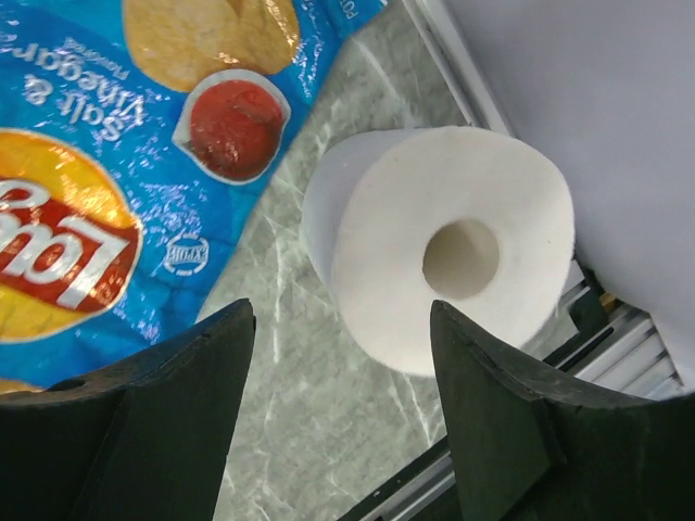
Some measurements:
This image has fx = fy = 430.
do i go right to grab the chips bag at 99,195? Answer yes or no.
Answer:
No
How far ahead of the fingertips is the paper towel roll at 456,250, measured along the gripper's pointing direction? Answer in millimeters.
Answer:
About 42 millimeters, forward only.
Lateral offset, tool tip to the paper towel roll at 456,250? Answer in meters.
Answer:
Estimate: 0.049 meters to the right.
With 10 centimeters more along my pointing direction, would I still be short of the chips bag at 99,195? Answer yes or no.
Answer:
No
